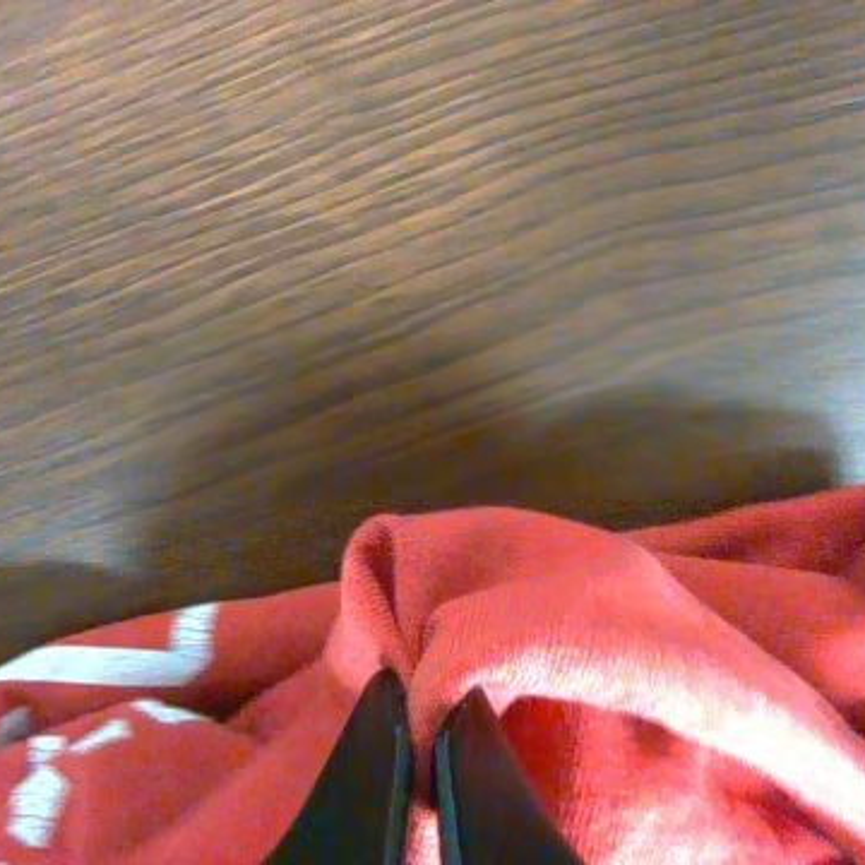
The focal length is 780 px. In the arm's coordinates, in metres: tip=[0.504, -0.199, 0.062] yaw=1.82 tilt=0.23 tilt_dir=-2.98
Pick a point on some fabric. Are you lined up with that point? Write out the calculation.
Fabric: pixel (54, 770)
Where the gripper would land: (422, 523)
Error right in the image ≈ -0.065 m
Error up in the image ≈ -0.035 m
Image right, in the arm's axes = (cos(yaw), sin(yaw)) = (cos(1.82), sin(1.82)) = (-0.247, 0.969)
Image up, in the arm's axes = (-sin(yaw), cos(yaw)) = (-0.969, -0.247)
Move = error right · image right + error up · image up = -0.065 · (-0.247, 0.969) + (-0.035) · (-0.969, -0.247) = (0.050, -0.054) m
New position = tip + move = (0.504, -0.199) + (0.050, -0.054) = (0.554, -0.253) m
Length of the move = √(0.050² + (-0.054)²) = 0.074 m
Lined up (within 0.02 m)? 0.074 ≥ 0.02, so no
